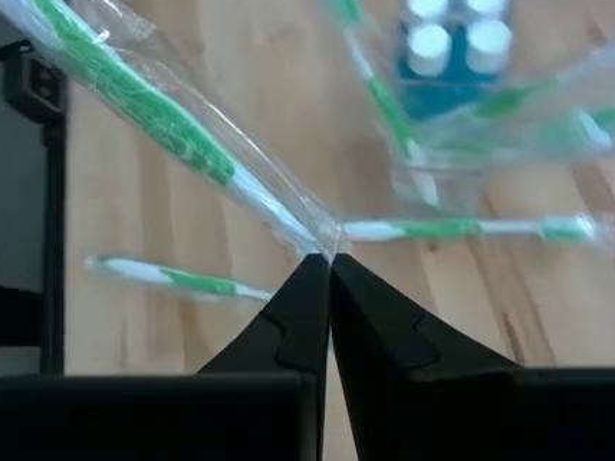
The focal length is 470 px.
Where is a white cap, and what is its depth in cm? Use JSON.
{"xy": [430, 39], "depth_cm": 26.6}
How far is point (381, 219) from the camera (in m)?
0.34
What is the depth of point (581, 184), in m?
0.31
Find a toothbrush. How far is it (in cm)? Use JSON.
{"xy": [184, 283], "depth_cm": 34.8}
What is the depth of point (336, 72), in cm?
38.7
